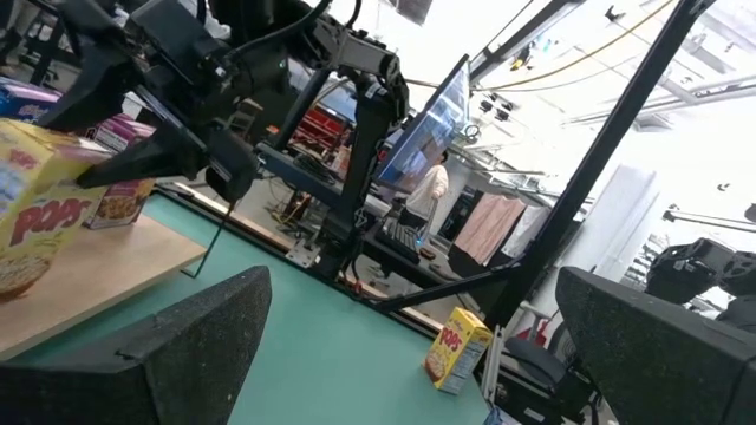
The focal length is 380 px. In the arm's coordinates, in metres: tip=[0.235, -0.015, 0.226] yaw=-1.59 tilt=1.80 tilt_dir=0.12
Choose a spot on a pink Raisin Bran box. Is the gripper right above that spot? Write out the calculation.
Pink Raisin Bran box: pixel (119, 131)
Where the gripper would land: below the picture
Error right in the picture ~ -0.301 m
Error up in the picture ~ 0.316 m
Picture right, in the arm's axes = (cos(yaw), sin(yaw)) = (cos(-1.59), sin(-1.59)) = (-0.019, -1.000)
Picture up, in the arm's axes = (-sin(yaw), cos(yaw)) = (1.000, -0.019)
Move = error right * picture right + error up * picture up = -0.301 * (-0.019, -1.000) + 0.316 * (1.000, -0.019) = (0.322, 0.295) m
Target = tip + move = (0.235, -0.015) + (0.322, 0.295) = (0.557, 0.280) m
Distance to move = sqrt(0.322**2 + 0.295**2) = 0.437 m
Lined up (within 0.02 m)? 0.437 >= 0.02, so no
